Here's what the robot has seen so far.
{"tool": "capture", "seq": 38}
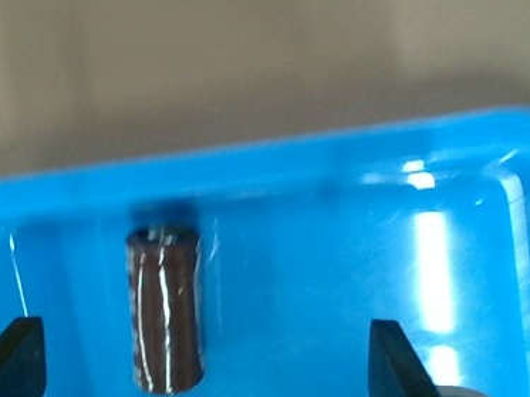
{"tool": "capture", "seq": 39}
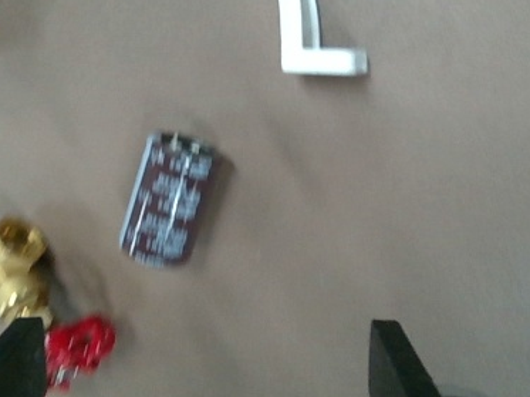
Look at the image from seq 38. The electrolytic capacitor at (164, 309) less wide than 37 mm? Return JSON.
{"estimate": true}
